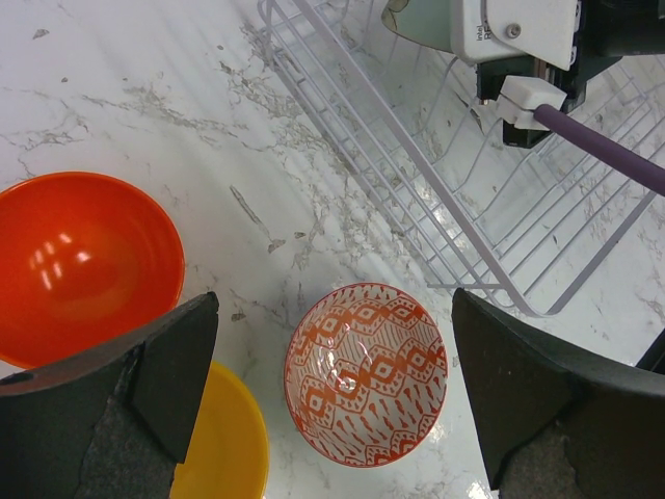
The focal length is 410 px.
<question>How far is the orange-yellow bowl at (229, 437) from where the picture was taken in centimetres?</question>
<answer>24.3 cm</answer>
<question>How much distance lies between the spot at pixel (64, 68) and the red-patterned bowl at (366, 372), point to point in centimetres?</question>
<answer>31.8 cm</answer>
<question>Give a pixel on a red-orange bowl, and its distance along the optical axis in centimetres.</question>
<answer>(83, 260), 25.4 cm</answer>
